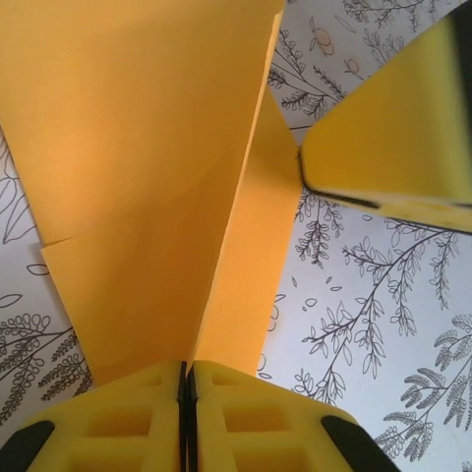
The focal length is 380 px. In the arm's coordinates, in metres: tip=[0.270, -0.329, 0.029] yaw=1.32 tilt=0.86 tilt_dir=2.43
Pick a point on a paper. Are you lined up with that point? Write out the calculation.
Paper: pixel (128, 138)
Where the gripper would land if lowered vertically: (164, 374)
Offset right in the image ≈ -0.014 m
Offset up in the image ≈ 0.067 m
Image right, in the arm's axes = (cos(yaw), sin(yaw)) = (cos(1.32), sin(1.32)) = (0.248, 0.969)
Image up, in the arm's axes = (-sin(yaw), cos(yaw)) = (-0.969, 0.248)
Move = offset right × image right + offset up × image up = -0.014 × (0.248, 0.969) + 0.067 × (-0.969, 0.248) = (-0.068, 0.003) m
Goal = tip + move = (0.270, -0.329) + (-0.068, 0.003) = (0.202, -0.326) m
Length of the move = √((-0.068)² + 0.003²) = 0.068 m
Lined up (within 0.02 m)? 0.068 ≥ 0.02, so no
